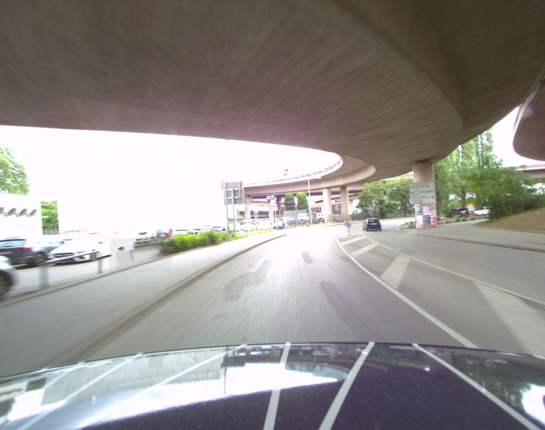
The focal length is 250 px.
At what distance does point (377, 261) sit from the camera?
28.8 ft

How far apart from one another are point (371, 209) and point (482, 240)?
179ft

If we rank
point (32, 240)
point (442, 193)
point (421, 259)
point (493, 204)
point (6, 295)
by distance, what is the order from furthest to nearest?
point (442, 193), point (493, 204), point (32, 240), point (421, 259), point (6, 295)

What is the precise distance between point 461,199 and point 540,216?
42538mm

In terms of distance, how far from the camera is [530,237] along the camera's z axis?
39.4 feet

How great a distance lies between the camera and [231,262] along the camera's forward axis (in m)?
9.99

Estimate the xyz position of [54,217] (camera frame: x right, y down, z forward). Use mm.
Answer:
(-60880, 914, 74136)

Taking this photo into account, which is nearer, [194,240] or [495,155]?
[194,240]

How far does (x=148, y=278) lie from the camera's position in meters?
7.38

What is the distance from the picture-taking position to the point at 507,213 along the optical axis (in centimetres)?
2382

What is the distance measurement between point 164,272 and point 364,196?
63797 millimetres

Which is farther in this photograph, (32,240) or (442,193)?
(442,193)

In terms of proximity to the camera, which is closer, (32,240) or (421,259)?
(421,259)

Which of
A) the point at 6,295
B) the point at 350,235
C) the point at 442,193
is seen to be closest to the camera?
the point at 6,295

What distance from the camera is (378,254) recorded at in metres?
10.3

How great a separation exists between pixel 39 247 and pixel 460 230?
2779 cm

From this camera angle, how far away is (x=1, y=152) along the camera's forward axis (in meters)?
41.9

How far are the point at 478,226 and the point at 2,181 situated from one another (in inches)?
2502

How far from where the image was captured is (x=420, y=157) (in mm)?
24003

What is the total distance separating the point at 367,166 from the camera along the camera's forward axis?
3837cm

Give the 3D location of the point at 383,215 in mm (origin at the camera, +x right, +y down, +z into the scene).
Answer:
(32333, 227, 69568)

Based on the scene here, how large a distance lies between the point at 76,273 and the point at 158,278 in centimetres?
635

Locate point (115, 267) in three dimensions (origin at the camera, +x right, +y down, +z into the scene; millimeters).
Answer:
(-7416, 2498, 12302)
